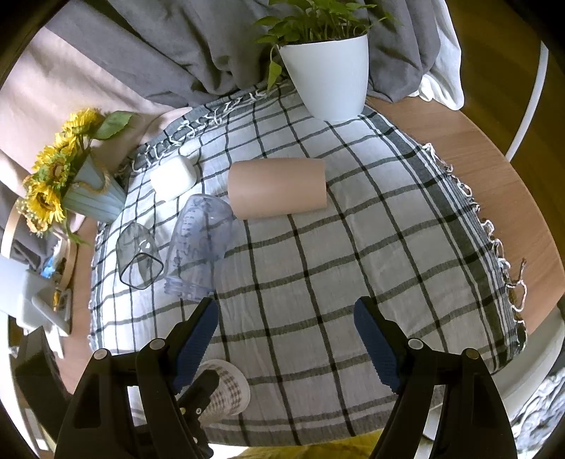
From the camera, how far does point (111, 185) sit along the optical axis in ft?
1.189

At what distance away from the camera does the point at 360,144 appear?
0.284m

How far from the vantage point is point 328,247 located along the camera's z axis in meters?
0.236

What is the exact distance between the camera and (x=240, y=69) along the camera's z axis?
32.3 centimetres

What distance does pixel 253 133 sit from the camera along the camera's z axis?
362 mm

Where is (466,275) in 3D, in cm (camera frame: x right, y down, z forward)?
(19.8, 3.6, 17.5)

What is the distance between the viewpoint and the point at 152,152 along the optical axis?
0.428 meters

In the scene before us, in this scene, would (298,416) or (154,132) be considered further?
(154,132)

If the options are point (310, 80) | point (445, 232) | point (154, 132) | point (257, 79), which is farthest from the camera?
point (154, 132)

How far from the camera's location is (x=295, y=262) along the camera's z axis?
241mm

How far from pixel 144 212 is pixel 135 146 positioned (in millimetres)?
225

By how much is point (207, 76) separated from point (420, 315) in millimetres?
541

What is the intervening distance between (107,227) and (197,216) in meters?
0.386

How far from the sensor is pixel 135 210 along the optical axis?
0.384m

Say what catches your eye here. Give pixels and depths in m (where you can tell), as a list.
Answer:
- pink cup (279, 187): 0.222 m
- sunflower vase (92, 194)
- white box (173, 177): 0.305 m
- white potted plant (328, 78): 0.238 m
- houndstooth-patterned cup (230, 392): 0.168 m
- round wooden table (494, 198)

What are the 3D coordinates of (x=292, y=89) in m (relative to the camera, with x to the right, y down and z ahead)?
(0.014, -0.323, 0.380)

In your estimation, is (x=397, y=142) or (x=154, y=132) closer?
(x=397, y=142)

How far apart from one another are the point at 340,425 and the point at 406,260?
18.6 cm
